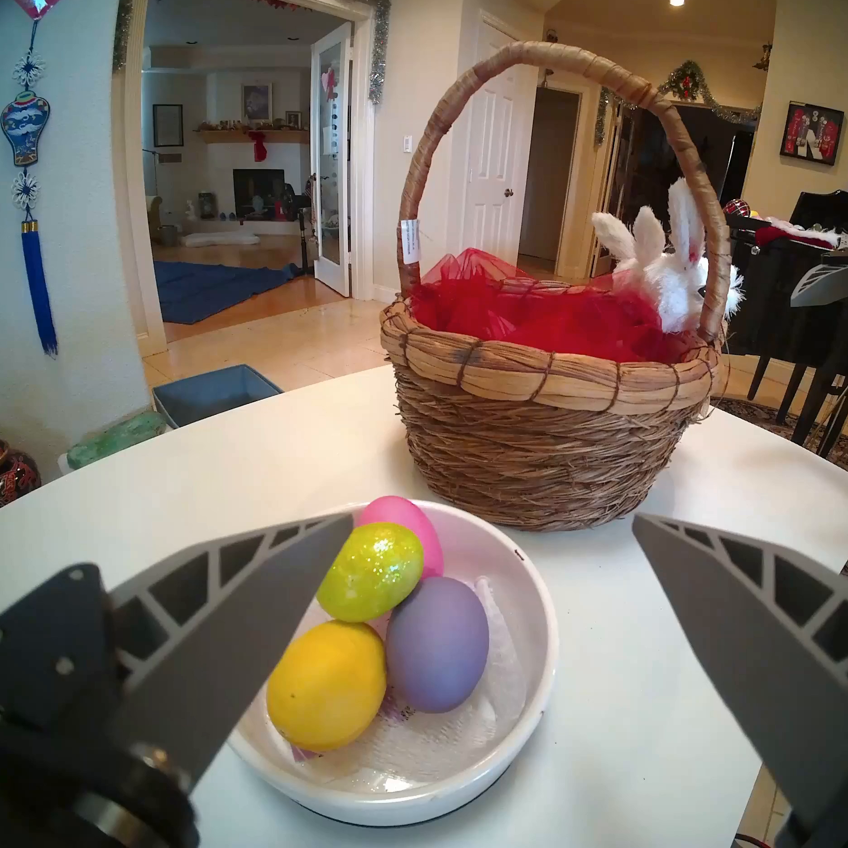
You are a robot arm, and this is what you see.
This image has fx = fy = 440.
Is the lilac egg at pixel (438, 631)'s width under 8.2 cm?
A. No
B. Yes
B.
